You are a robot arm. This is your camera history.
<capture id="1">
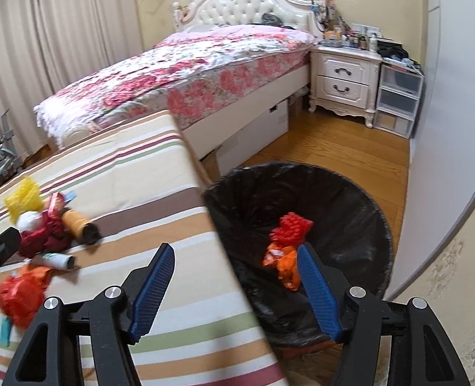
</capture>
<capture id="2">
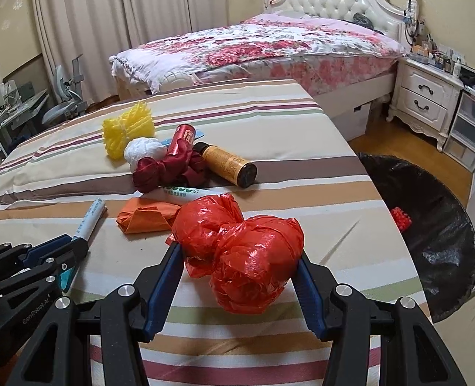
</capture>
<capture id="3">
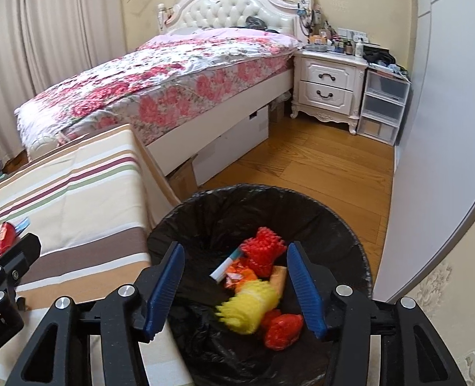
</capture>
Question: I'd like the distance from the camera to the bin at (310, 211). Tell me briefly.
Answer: The bin at (310, 211) sits about 30.3 cm away.

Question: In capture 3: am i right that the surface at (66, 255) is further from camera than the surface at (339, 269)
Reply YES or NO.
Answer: NO

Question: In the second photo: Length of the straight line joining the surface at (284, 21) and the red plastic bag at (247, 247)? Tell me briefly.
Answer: It's about 231.1 cm.

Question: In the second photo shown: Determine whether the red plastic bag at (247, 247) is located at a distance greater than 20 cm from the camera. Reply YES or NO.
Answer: NO

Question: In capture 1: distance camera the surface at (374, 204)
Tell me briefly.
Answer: 27.4 cm, roughly.

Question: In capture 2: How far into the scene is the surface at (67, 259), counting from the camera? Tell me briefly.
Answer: Around 13.0 cm.

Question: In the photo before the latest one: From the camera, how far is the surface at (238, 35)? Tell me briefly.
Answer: 99.0 cm from the camera.

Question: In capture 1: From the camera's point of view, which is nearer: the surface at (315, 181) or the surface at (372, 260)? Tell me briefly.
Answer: Looks like the surface at (372, 260).

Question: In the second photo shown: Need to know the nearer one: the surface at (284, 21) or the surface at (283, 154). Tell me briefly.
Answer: The surface at (283, 154), it seems.

